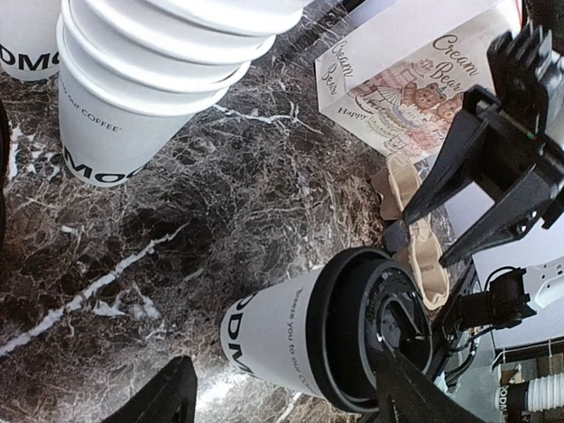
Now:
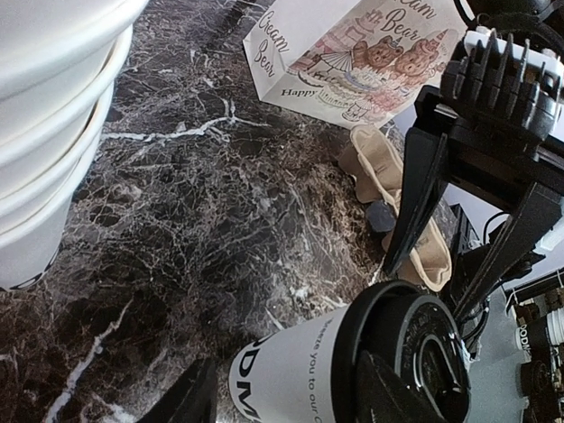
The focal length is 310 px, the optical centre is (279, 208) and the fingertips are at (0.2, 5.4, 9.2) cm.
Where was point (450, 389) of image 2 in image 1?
[413, 337]
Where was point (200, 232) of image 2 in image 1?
[252, 193]
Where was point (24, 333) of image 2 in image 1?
[96, 218]
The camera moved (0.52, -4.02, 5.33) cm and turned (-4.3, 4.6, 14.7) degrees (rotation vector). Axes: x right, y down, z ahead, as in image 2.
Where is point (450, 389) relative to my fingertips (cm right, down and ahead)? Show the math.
Same point in image 1: (413, 337)
Lens distortion: too large to triangulate
Depth ≈ 10.7 cm
Right of the camera ≈ 7.6 cm
Down from the camera ≈ 8.1 cm
Offset = (right, down, depth) − fingertips = (7.6, 8.1, 10.7) − (0.2, 5.4, 9.2) = (7.4, 2.7, 1.5) cm
Would closing now pinch that exact spot? no
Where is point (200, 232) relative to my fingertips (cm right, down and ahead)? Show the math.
Same point in image 1: (252, 193)
Lens distortion: small
With the camera's turn undone = (252, 193) rotated by (4.3, -4.6, -14.7) degrees = (221, 180)
Parallax in y = 180 − 232 = -52 px
Pixels from centre = 180 − 208 = -28 px
Depth = (focal length × move down − pixels from centre × move ahead) / parallax = (310 × (-4.02) − (-28) × 5.33) / (-52) = (-1246.2 − (-149.24)) / (-52) = -1096.96 / (-52) = 21.1 cm
Right of the camera = (x − centre x) × depth / focal length = (200 − 279) × 21.1 / 310 = -5.4 cm
Down from the camera = (y − centre y) × depth / focal length = (232 − 208) × 21.1 / 310 = 1.6 cm
Offset = (right, down, depth) − fingertips = (-5.4, 1.6, 21.1) − (0.2, 5.4, 9.2) = (-5.6, -3.8, 11.9) cm
Would closing now pinch that exact spot? no
